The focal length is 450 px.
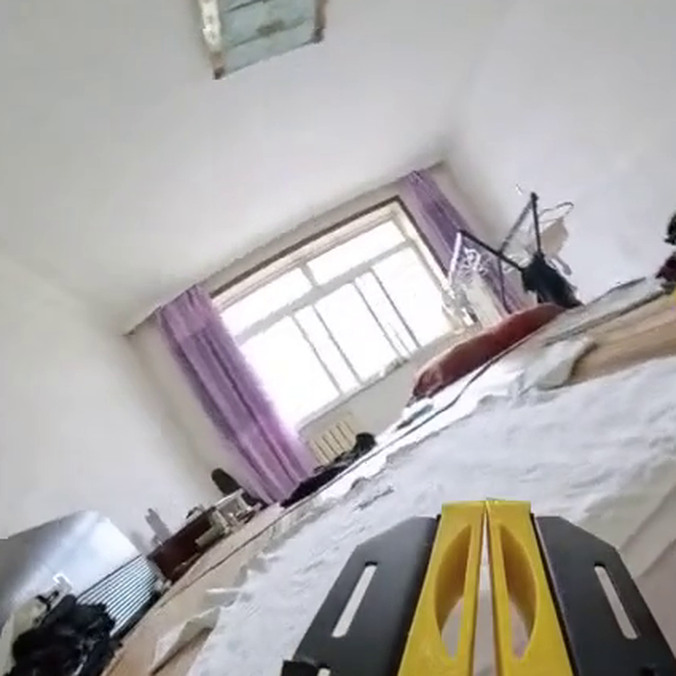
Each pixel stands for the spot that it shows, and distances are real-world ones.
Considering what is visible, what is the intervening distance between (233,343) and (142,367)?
1.19m

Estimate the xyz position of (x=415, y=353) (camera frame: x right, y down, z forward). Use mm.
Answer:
(953, 173, 5710)

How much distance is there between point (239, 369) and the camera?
556.1cm

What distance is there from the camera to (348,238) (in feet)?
19.74

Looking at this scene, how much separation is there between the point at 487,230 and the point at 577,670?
19.706 feet

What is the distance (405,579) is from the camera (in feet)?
0.28

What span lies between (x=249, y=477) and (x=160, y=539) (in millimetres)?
2205

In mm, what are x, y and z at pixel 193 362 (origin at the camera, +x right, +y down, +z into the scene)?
(-1730, 213, 5528)

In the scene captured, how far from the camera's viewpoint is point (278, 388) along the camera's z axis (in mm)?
5746

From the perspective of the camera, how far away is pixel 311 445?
5.50 meters

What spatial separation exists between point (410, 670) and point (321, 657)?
0.02m

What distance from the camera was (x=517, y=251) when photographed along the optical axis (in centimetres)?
421.6

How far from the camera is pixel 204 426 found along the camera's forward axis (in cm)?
547.0

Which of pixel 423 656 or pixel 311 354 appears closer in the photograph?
pixel 423 656

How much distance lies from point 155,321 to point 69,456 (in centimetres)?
293.4

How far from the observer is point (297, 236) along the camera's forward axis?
5.85 metres

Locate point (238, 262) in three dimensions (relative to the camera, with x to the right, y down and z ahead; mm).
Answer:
(-1243, -969, 5844)

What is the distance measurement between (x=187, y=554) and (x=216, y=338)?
3.05m

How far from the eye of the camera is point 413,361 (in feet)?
18.59
